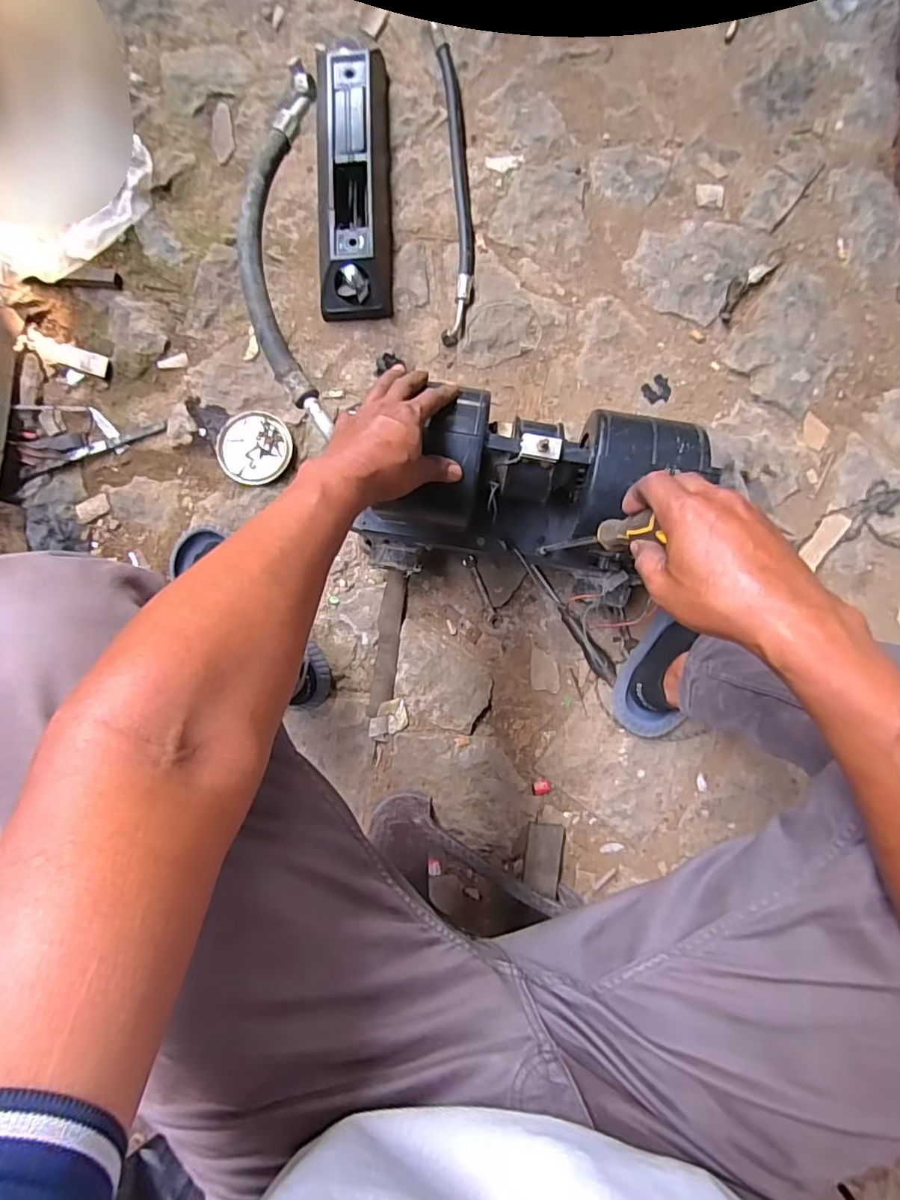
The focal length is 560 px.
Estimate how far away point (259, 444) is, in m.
0.80
